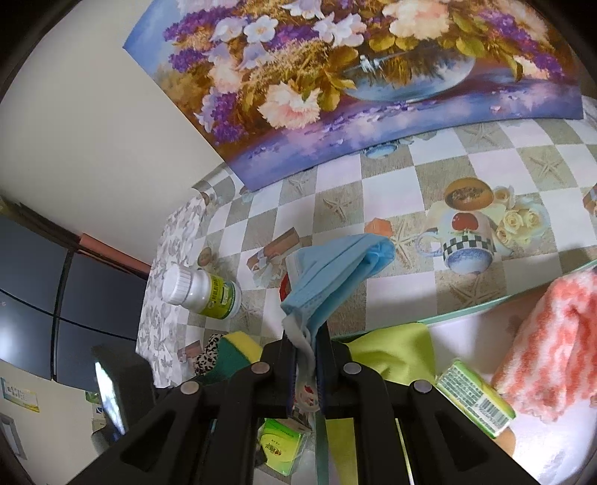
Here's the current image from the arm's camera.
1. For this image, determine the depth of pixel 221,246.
0.39 meters.
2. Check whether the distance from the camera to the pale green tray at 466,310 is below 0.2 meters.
Yes.
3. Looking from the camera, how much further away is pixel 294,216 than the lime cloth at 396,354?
0.14 meters.
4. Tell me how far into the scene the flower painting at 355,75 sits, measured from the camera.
0.19 meters.
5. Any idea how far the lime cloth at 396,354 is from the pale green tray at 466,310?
0.07 meters.
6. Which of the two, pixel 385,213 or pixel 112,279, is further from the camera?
Pixel 112,279.
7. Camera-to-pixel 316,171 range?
0.31 meters.
